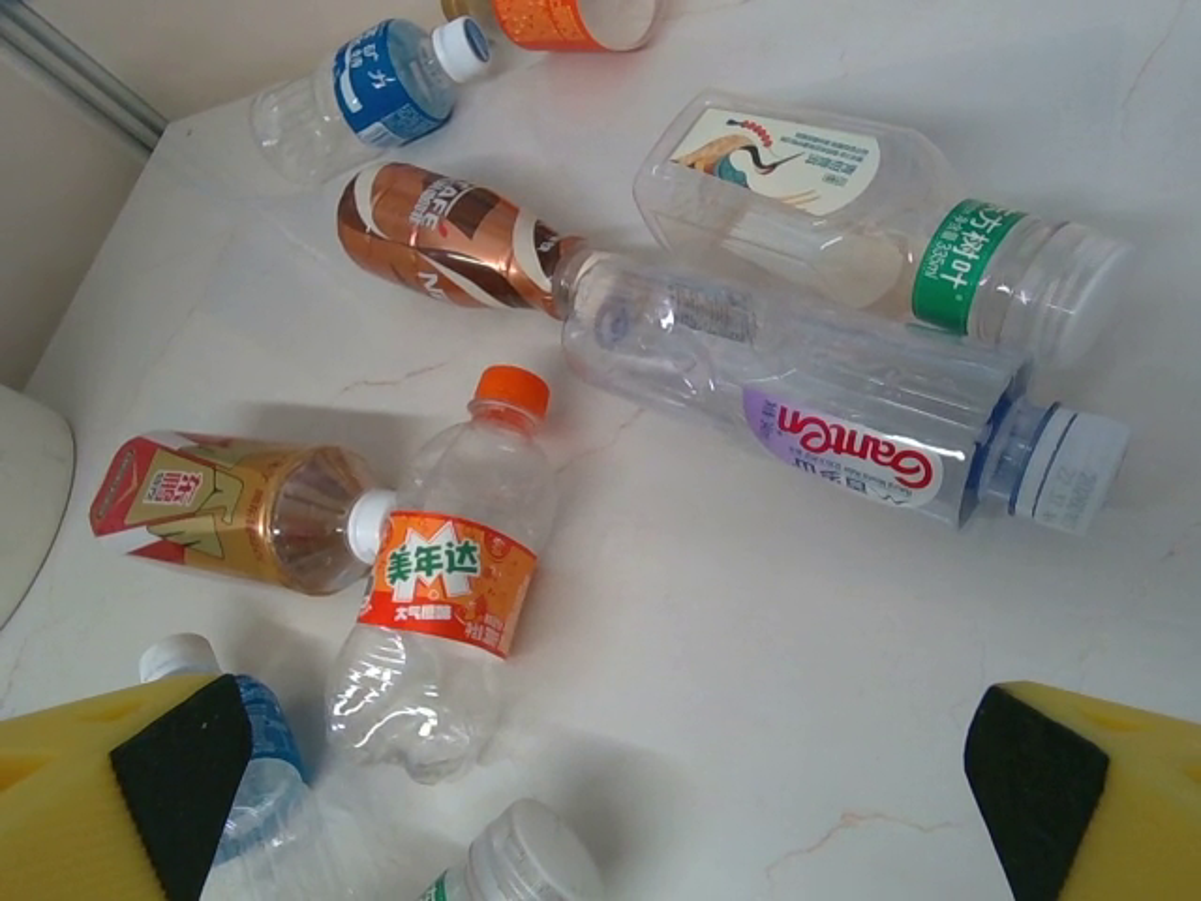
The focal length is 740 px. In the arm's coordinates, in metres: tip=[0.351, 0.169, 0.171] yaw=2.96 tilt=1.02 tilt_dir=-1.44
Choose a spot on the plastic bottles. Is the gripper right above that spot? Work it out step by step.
Plastic bottles: at (451, 564)
Spot straight below the gripper: (842, 784)
Error right in the image: about -0.112 m
Error up in the image: about 0.068 m
Image right, in the arm's axes = (cos(yaw), sin(yaw)) = (cos(2.96), sin(2.96)) = (-0.984, 0.181)
Image up, in the arm's axes = (-sin(yaw), cos(yaw)) = (-0.181, -0.984)
Move = error right * image right + error up * image up = -0.112 * (-0.984, 0.181) + 0.068 * (-0.181, -0.984) = (0.098, -0.087) m
Goal = tip + move = (0.351, 0.169) + (0.098, -0.087) = (0.449, 0.082) m
Length of the move = sqrt(0.098^2 + (-0.087)^2) = 0.131 m
Lined up (within 0.02 m)? 0.131 >= 0.02, so no
